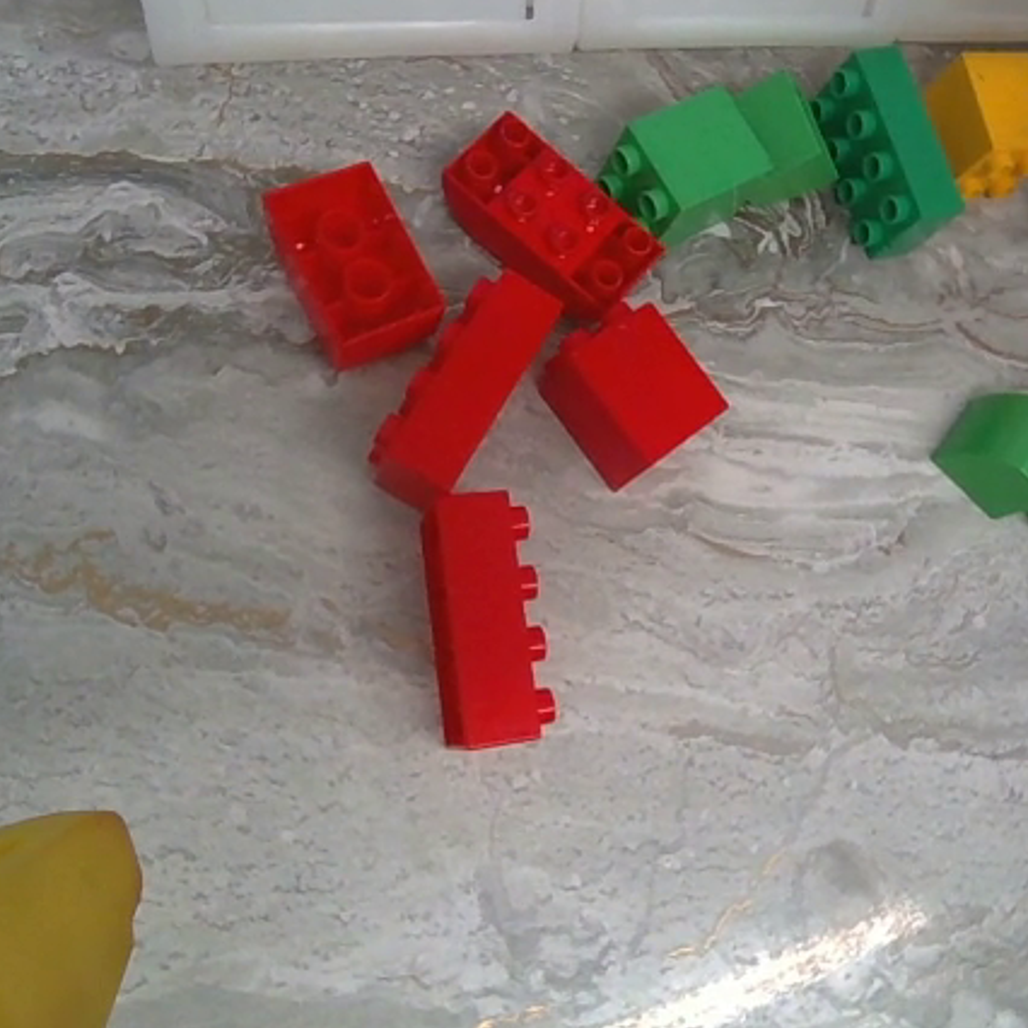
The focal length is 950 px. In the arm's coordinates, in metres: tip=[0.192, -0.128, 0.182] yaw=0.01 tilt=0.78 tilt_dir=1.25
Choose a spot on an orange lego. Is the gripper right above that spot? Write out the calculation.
Orange lego: pixel (990, 107)
Spot straight below the gripper: (407, 811)
Gap right in the picture ≈ 0.183 m
Gap up in the picture ≈ 0.233 m
Picture right, in the arm's axes = (cos(yaw), sin(yaw)) = (cos(0.01), sin(0.01)) = (1.000, 0.010)
Picture up, in the arm's axes = (-sin(yaw), cos(yaw)) = (-0.010, 1.000)
Move = gap right · picture right + gap up · picture up = 0.183 · (1.000, 0.010) + 0.233 · (-0.010, 1.000) = (0.181, 0.235) m
New position = tip + move = (0.192, -0.128) + (0.181, 0.235) = (0.373, 0.107) m
Length of the move = √(0.181² + 0.235²) = 0.297 m
Lined up (within 0.02 m)? 0.297 ≥ 0.02, so no
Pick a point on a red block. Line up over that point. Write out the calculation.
Red block: pixel (368, 290)
Spot straight below the gripper: (407, 811)
Gap right in the picture ≈ -0.022 m
Gap up in the picture ≈ 0.135 m
Picture right, in the arm's axes = (cos(yaw), sin(yaw)) = (cos(0.01), sin(0.01)) = (1.000, 0.010)
Picture up, in the arm's axes = (-sin(yaw), cos(yaw)) = (-0.010, 1.000)
Move = gap right · picture right + gap up · picture up = -0.022 · (1.000, 0.010) + 0.135 · (-0.010, 1.000) = (-0.023, 0.135) m
New position = tip + move = (0.192, -0.128) + (-0.023, 0.135) = (0.169, 0.007) m
Length of the move = √((-0.023)² + 0.135²) = 0.137 m
Lined up before moving (within 0.02 m)? 0.137 ≥ 0.02, so no
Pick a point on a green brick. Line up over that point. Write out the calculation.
Green brick: pixel (898, 191)
Spot straight below the gripper: (407, 811)
Gap right in the picture ≈ 0.146 m
Gap up in the picture ≈ 0.196 m
Picture right, in the arm's axes = (cos(yaw), sin(yaw)) = (cos(0.01), sin(0.01)) = (1.000, 0.010)
Picture up, in the arm's axes = (-sin(yaw), cos(yaw)) = (-0.010, 1.000)
Move = gap right · picture right + gap up · picture up = 0.146 · (1.000, 0.010) + 0.196 · (-0.010, 1.000) = (0.144, 0.197) m
New position = tip + move = (0.192, -0.128) + (0.144, 0.197) = (0.336, 0.069) m
Length of the move = √(0.144² + 0.197²) = 0.244 m
Lined up before moving (within 0.02 m)? 0.244 ≥ 0.02, so no
